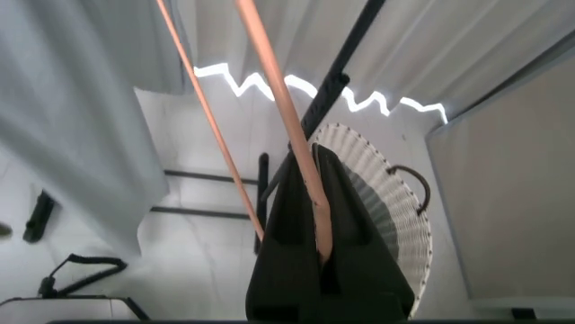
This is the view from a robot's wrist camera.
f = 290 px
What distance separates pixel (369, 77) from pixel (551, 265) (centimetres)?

102.9

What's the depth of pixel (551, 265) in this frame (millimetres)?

1005

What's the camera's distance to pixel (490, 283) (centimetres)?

118.5

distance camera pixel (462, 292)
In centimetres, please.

126.1

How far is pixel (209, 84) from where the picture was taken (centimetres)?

133.7

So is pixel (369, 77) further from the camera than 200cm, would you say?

no

